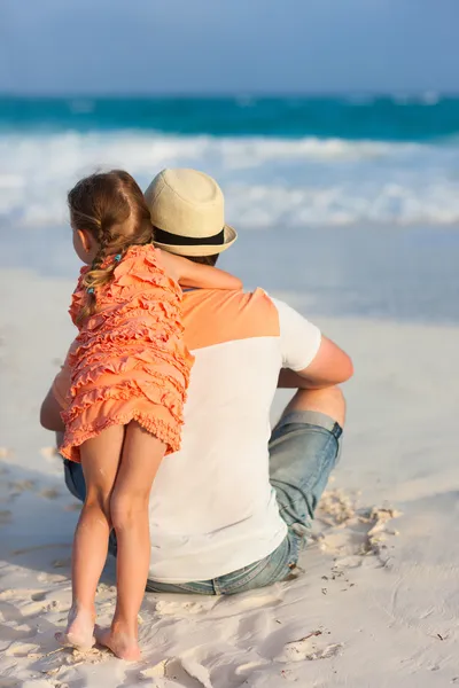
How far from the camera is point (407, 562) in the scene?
5738 mm

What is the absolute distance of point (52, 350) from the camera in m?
11.2

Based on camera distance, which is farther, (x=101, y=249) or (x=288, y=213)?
(x=288, y=213)

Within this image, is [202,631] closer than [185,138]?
Yes

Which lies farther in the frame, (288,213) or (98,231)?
(288,213)

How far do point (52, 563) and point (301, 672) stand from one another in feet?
6.18

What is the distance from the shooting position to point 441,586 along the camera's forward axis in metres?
5.41

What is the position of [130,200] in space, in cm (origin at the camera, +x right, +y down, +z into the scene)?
(-25, -37, 481)

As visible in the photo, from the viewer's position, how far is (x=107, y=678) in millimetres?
4430

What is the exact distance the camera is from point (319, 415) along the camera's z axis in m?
6.02

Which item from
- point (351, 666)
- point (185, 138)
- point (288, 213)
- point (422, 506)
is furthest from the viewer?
point (185, 138)

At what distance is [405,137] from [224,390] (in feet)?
127

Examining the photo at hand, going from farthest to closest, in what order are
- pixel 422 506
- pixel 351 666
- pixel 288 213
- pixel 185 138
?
pixel 185 138
pixel 288 213
pixel 422 506
pixel 351 666

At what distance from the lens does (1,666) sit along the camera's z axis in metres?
4.60

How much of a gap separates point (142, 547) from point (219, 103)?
63.5 m

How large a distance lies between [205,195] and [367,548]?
155 cm

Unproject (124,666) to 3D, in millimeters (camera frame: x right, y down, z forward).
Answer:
(-255, 785, 4582)

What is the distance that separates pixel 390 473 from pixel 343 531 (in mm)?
1110

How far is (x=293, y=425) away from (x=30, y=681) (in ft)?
6.03

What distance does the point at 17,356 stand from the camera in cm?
1087

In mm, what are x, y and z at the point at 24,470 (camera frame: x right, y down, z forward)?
(-860, 532, 7918)

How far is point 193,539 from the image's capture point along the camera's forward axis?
16.8ft

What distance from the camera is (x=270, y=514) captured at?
532cm
